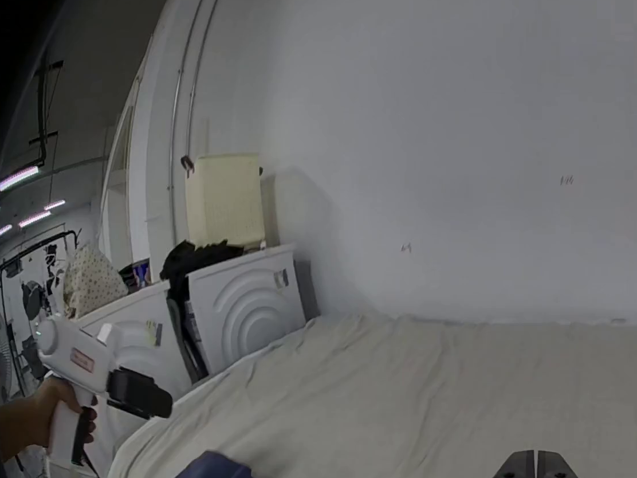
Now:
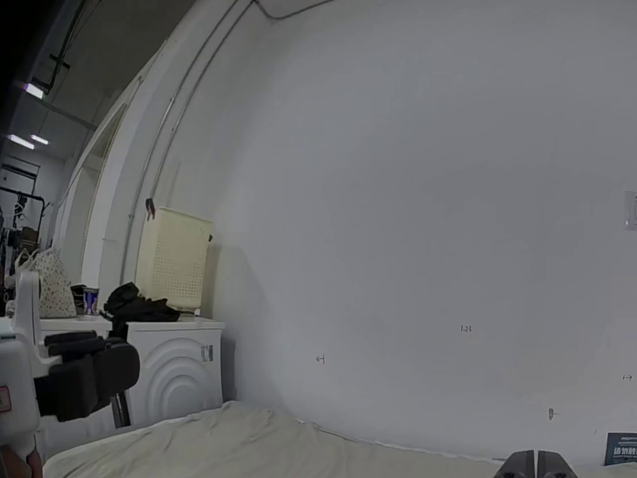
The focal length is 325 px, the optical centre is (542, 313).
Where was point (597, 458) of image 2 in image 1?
out of view
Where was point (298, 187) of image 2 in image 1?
[345, 86]
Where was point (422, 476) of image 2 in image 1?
[541, 344]
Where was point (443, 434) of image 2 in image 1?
[552, 301]
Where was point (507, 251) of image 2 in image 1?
[599, 93]
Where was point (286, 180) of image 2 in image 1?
[330, 84]
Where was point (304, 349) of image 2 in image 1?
[386, 242]
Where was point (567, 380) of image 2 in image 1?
out of view
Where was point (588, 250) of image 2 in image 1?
out of view
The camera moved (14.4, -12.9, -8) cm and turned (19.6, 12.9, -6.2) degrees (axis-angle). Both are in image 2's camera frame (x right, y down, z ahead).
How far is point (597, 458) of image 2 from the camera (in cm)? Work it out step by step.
In image 1: out of view, so can't triangulate
Estimated depth ≈ 116.1 cm
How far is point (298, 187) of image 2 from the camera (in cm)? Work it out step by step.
In image 1: (345, 86)
Lens distortion: too large to triangulate
Estimated depth ≈ 119.1 cm
